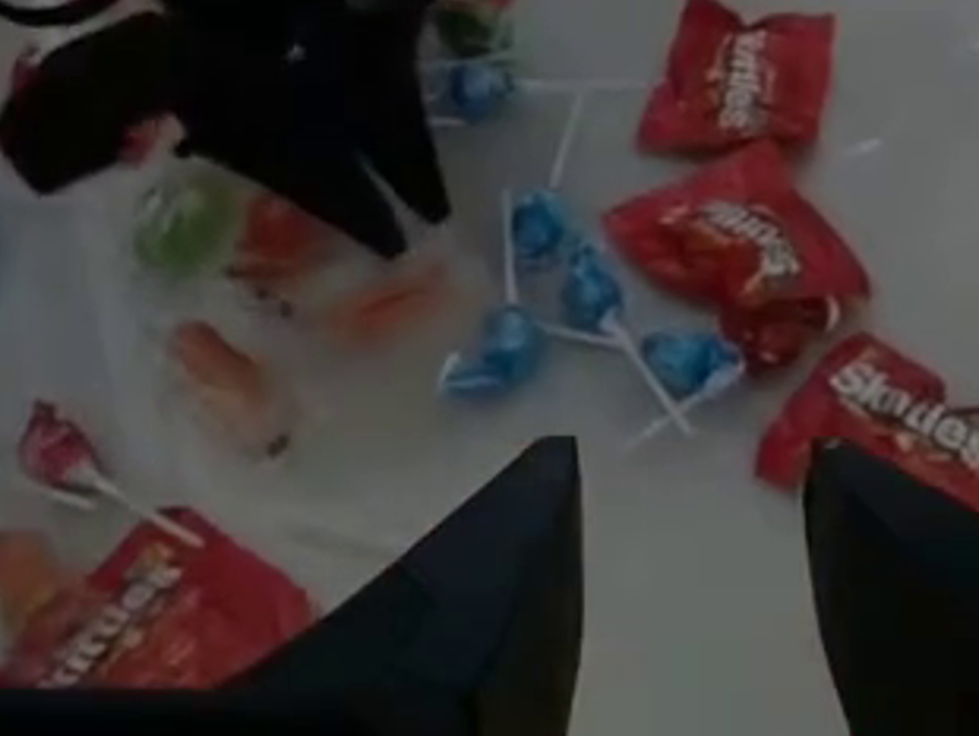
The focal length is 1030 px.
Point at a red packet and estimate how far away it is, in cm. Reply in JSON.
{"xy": [740, 93], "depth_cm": 41.3}
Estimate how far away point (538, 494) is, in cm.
8.9
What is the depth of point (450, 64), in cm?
43.6
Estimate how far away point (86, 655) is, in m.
0.29
